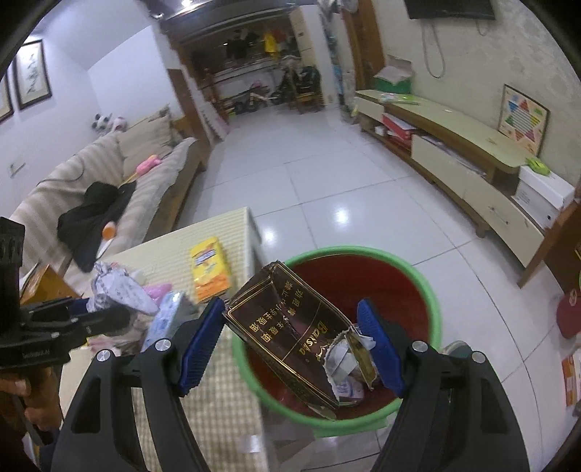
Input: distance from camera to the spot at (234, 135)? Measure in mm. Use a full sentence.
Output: The spot at (234, 135) sits 2729 mm from the camera.
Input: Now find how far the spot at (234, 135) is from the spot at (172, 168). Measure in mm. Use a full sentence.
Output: The Euclidean distance from the spot at (172, 168) to the spot at (234, 135) measures 1777 mm.
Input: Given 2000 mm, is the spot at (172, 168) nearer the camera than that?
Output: Yes.
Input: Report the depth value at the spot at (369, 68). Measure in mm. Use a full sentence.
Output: The spot at (369, 68) appears at a camera distance of 1629 mm.
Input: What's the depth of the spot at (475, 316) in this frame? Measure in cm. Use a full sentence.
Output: The spot at (475, 316) has a depth from the camera of 56.9 cm.
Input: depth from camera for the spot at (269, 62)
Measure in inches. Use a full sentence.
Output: The spot at (269, 62) is at a depth of 134.5 in.
